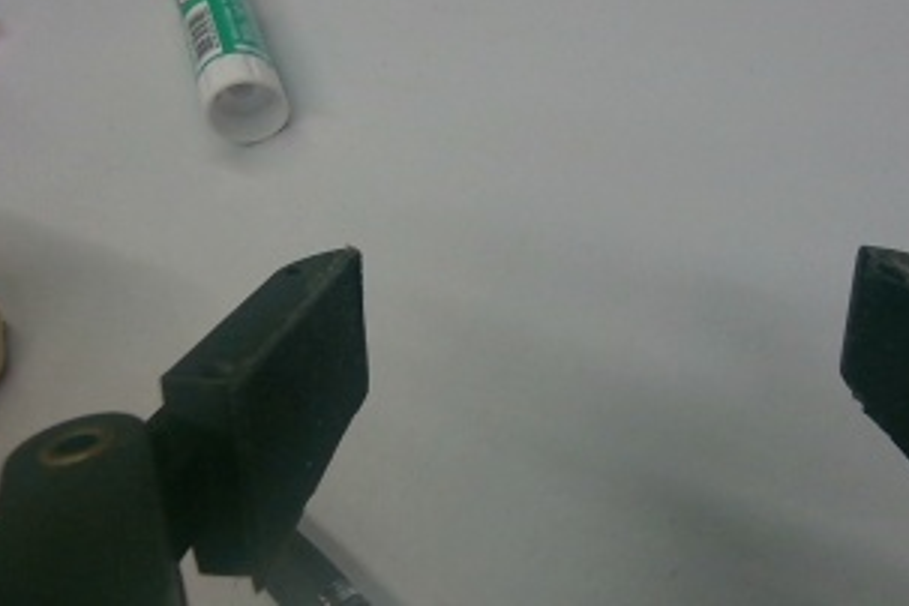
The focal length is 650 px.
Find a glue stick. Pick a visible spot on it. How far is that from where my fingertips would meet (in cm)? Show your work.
Where the fingertips would meet: pixel (596, 283), depth ≈ 11.2 cm
Glue stick: pixel (229, 37), depth ≈ 21.1 cm
Ahead = object depth − fingertip depth = 21.1 − 11.2 = 9.9 cm
Right of the fingertips ≈ -11.1 cm
Down from the fingertips ≈ -7.4 cm
Total distance = √(ahead² + right² + down²) = √(9.9² + (-11.1)² + (-7.4)²) = 16.6 cm
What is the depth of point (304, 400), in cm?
7.7
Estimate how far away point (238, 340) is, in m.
0.07
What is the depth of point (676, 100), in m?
0.20
